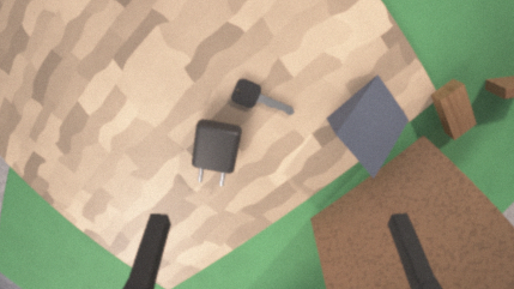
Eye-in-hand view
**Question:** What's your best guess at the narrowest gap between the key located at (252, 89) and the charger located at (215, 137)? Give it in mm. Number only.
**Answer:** 17

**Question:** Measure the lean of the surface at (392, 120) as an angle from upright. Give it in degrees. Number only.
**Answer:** 60

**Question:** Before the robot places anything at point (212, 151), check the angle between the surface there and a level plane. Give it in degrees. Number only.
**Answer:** 0

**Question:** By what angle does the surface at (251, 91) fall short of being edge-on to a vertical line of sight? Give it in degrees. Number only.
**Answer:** 90

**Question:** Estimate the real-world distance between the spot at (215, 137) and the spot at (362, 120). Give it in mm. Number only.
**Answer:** 114

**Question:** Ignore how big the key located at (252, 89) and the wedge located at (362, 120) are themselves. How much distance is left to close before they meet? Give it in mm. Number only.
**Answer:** 27

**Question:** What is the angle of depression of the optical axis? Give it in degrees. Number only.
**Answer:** 64

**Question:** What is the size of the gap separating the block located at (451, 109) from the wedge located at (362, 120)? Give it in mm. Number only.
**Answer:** 29

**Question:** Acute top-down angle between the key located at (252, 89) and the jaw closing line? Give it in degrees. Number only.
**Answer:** 23

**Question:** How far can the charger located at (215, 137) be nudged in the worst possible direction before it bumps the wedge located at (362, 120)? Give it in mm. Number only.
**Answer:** 69

